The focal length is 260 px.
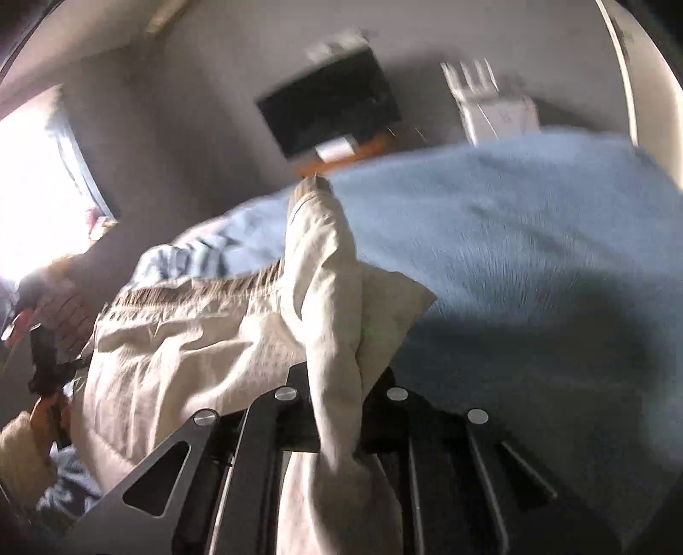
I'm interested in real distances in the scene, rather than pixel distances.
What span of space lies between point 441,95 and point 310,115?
68.4cm

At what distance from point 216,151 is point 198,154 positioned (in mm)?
207

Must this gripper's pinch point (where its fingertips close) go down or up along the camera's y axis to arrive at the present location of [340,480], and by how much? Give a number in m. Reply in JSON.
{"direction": "down", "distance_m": 0.023}

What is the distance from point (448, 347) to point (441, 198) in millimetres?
179

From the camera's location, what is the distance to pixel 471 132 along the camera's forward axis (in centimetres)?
97.3

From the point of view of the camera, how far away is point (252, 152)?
157.2 cm

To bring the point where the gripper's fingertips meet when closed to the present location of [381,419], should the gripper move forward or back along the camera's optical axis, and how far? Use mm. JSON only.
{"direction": "back", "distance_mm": 57}

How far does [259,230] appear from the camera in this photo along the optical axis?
20.60 inches

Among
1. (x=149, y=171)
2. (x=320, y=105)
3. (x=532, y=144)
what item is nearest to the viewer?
(x=532, y=144)

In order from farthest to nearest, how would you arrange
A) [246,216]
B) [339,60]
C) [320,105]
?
[320,105] → [339,60] → [246,216]

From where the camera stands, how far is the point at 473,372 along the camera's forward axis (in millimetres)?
158

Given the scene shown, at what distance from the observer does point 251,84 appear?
126.8 centimetres

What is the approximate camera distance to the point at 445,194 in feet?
0.947

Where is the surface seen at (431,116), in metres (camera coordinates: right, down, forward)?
(0.455, -0.817, 1.105)

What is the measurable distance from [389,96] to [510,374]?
1295 millimetres

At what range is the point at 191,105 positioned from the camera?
1431 millimetres

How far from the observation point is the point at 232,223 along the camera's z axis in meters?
0.595

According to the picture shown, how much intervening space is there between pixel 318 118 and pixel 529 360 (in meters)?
1.406

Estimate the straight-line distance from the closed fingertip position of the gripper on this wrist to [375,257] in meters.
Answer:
0.155

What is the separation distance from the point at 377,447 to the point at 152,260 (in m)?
0.918

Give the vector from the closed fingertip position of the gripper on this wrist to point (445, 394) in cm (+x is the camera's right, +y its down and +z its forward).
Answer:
(6.8, 4.2, 2.6)

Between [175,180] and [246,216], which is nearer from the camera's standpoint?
[246,216]

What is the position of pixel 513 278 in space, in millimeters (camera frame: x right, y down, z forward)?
(121, 0, 158)

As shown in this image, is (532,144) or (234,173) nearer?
(532,144)

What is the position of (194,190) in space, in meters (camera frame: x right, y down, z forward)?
(-1.247, -0.737, 1.897)

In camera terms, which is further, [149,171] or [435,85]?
[149,171]

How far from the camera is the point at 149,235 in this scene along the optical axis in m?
1.518
